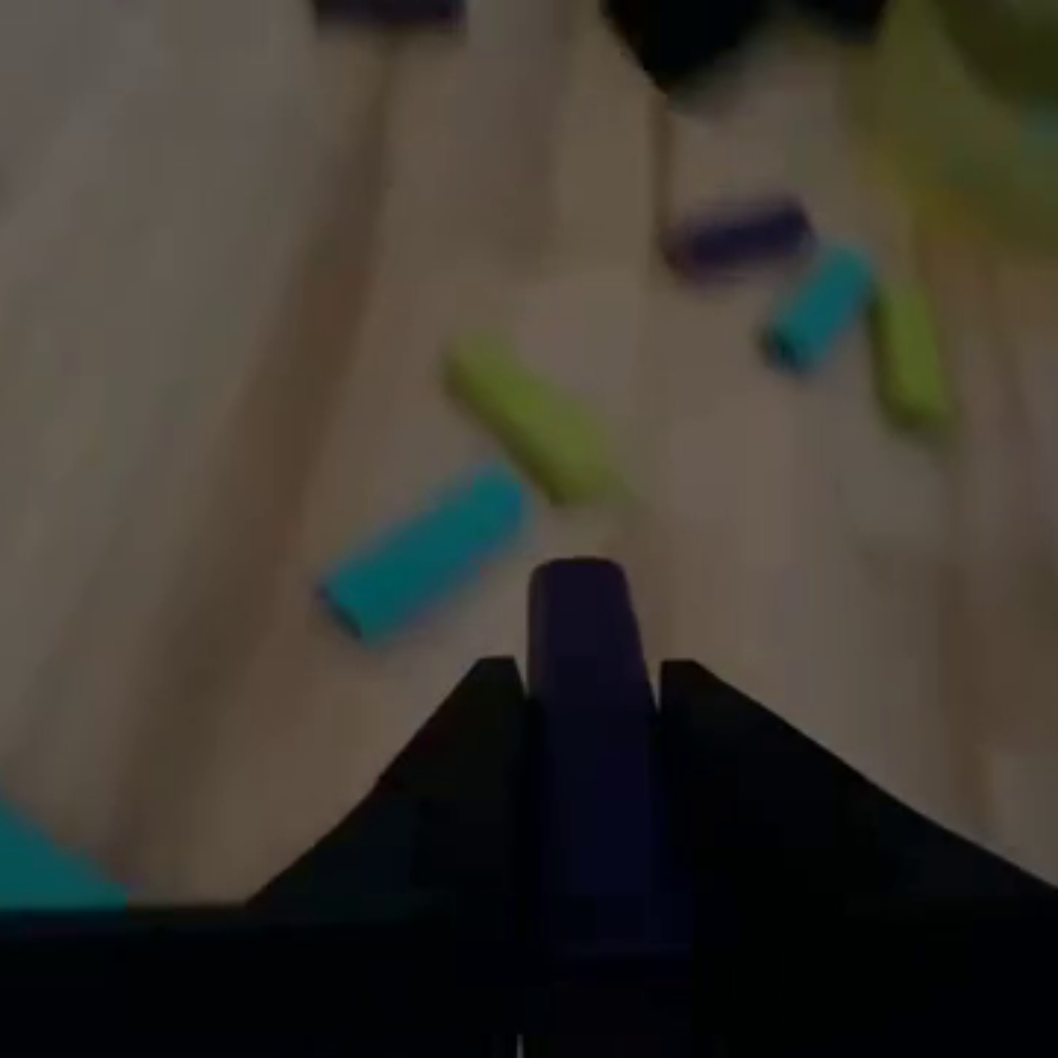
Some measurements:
1. Which way, left or right in the camera's view, would the purple block at (759, 233) move if kicked on the side turned toward the cyan block at (427, 556)?
Right.
2. After rotating the frame by 180°, which direction from the yellow-green block at (539, 421), right or left, would you look to find the purple block at (759, 233)?
Left.
